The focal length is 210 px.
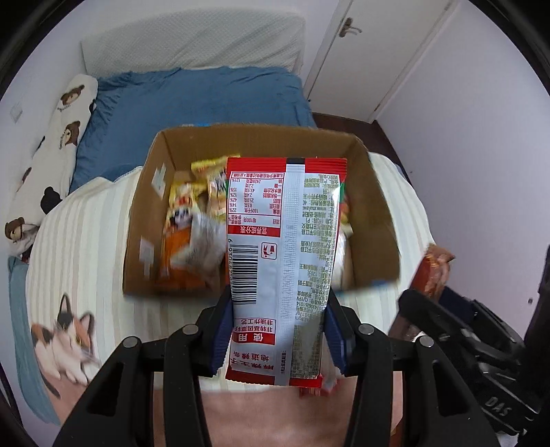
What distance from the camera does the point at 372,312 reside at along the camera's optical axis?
323 millimetres

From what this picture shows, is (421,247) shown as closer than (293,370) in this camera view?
No

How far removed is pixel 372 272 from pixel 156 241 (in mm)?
338

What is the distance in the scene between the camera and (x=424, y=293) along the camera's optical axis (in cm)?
10.2

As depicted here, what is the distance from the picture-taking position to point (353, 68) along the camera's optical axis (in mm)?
1297

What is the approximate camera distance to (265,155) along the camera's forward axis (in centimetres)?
35.3

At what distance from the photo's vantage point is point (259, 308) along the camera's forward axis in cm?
10.1

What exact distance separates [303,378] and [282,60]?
5.406 feet

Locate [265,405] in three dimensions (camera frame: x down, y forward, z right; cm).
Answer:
(28.3, 26.1, -1.6)

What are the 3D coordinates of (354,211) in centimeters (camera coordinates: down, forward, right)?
(-3.7, 35.0, 13.8)

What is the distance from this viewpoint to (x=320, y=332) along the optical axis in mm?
100

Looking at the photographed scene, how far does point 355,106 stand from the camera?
1.736 m

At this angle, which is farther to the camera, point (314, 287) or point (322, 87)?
point (322, 87)

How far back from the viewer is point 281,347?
0.334 feet

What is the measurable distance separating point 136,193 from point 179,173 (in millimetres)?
140

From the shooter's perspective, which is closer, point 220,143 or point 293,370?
point 293,370

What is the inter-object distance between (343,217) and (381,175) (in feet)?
0.574

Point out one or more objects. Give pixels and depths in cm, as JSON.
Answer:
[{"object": "cardboard box", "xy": [374, 206], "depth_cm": 29.9}, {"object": "red-and-white packet", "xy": [285, 261], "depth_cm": 9.9}, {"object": "snack packets", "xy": [193, 237], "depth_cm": 26.6}]
